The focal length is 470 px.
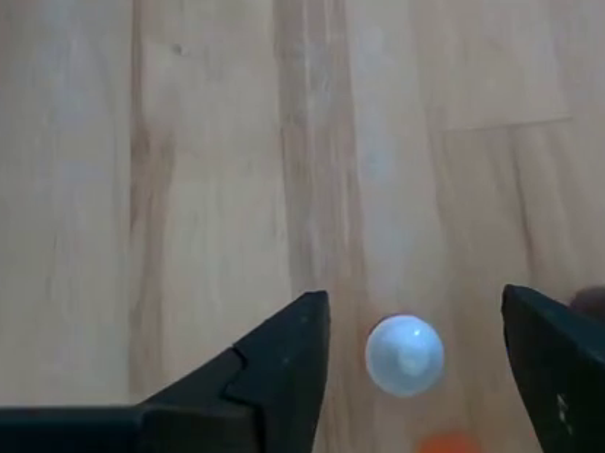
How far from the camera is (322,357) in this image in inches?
3.82

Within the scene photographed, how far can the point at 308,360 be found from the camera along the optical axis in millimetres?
84

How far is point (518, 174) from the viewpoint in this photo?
0.143m

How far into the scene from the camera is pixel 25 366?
149 mm

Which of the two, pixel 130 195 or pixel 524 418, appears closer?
pixel 524 418

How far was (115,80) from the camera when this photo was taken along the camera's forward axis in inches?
6.52

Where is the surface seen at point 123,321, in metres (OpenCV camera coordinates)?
(-0.052, 0.028, 0.148)

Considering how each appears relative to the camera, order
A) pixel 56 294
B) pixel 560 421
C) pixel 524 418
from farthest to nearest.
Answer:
1. pixel 56 294
2. pixel 524 418
3. pixel 560 421

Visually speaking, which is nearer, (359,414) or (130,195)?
(359,414)

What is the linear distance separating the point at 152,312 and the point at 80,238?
0.033 meters

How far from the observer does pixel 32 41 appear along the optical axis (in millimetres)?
172

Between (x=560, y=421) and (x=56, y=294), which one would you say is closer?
(x=560, y=421)

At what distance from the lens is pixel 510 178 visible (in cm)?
14.3

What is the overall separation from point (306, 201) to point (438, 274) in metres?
0.046

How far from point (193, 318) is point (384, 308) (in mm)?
57

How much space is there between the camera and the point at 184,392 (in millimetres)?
64

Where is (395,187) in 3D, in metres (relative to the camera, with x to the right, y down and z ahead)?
(0.030, -0.012, 0.147)

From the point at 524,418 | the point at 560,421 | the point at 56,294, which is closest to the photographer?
the point at 560,421

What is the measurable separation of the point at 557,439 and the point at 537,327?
2.0 centimetres

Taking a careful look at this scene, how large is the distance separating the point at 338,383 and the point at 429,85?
0.326 ft

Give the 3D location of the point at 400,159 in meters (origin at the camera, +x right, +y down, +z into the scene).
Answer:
(0.031, -0.021, 0.149)

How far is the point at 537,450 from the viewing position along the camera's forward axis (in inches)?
4.95

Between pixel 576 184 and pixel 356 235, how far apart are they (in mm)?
73
